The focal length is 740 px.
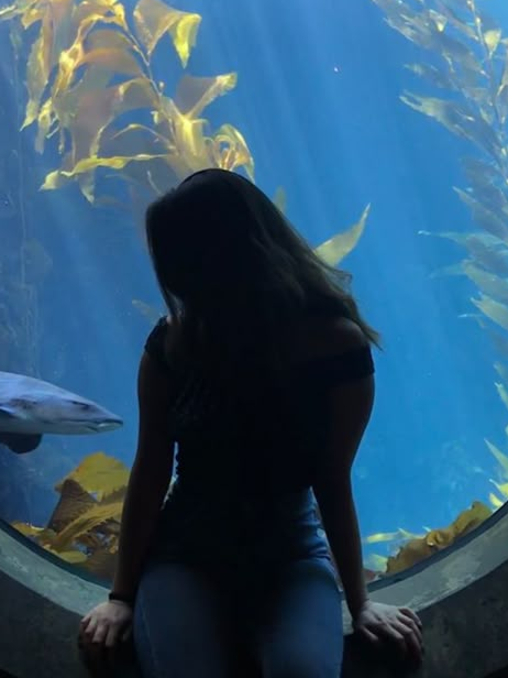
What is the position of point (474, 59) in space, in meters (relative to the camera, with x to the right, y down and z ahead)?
(3.93, -4.97, 12.94)

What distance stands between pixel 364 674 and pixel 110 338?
15654 mm

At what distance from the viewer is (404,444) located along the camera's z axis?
21.2 m

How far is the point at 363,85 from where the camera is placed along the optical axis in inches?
870

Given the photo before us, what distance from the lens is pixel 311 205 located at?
23.3 meters

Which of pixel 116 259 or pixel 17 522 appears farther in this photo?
pixel 116 259

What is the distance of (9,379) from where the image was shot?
13.4ft

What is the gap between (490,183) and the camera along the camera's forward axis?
14.1 meters

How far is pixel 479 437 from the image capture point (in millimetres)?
23355

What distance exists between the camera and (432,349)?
24425mm

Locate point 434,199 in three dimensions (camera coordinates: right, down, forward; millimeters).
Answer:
(5655, -4371, 23094)

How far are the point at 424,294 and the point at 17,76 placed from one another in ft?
54.8

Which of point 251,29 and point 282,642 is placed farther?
point 251,29

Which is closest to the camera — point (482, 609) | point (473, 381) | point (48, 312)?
point (482, 609)

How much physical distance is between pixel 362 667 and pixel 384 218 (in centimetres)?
2402

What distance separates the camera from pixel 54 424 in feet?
12.8

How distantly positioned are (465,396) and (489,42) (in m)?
13.7

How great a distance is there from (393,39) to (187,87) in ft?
50.3

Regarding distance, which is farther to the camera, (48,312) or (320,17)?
(320,17)

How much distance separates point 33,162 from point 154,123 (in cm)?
384

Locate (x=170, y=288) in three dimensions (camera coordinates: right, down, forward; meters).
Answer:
(-0.16, -0.10, 1.41)

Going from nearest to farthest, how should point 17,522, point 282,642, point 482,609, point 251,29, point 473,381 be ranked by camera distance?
point 282,642, point 482,609, point 17,522, point 251,29, point 473,381

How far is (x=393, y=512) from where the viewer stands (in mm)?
20750
